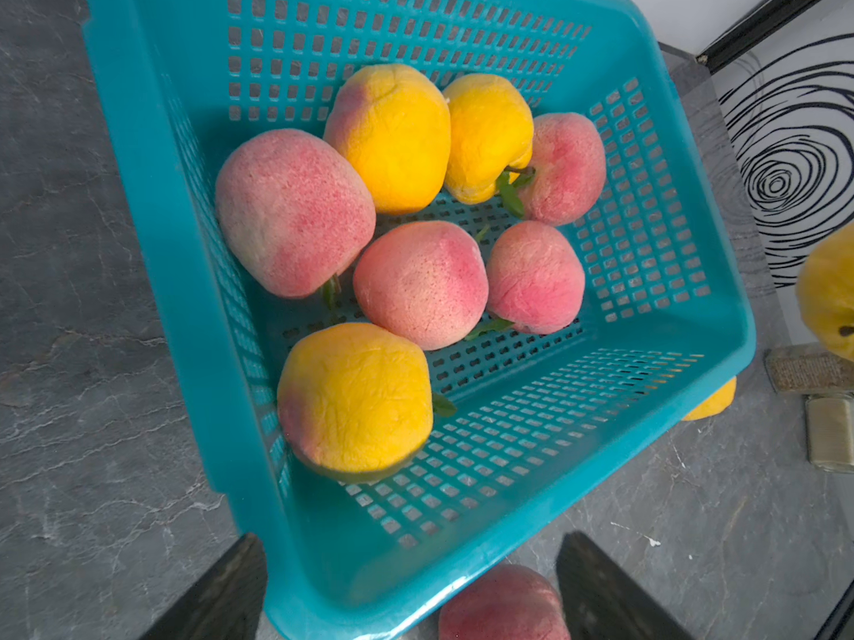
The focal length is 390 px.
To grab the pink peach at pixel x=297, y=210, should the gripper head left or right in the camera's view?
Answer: left
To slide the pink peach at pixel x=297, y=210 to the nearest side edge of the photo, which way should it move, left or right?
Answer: left
